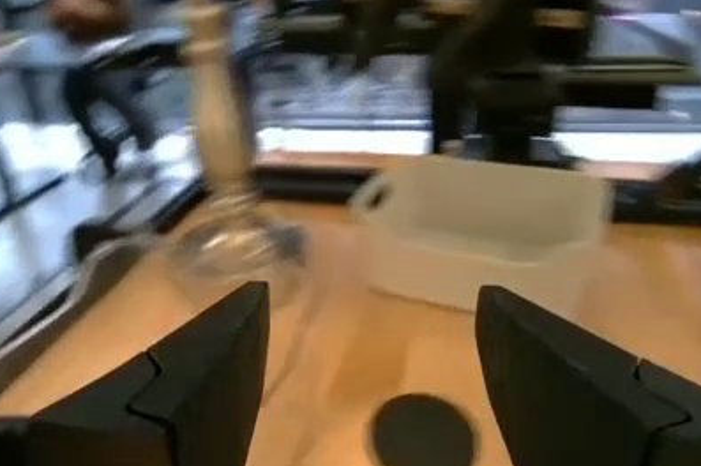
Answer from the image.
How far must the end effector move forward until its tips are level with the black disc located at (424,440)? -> 0.093 meters
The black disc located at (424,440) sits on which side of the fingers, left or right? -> Right
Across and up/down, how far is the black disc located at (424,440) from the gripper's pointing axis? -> 0.034 meters to the right / 0.116 meters down
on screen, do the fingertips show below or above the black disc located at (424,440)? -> Above
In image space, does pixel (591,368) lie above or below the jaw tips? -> Below
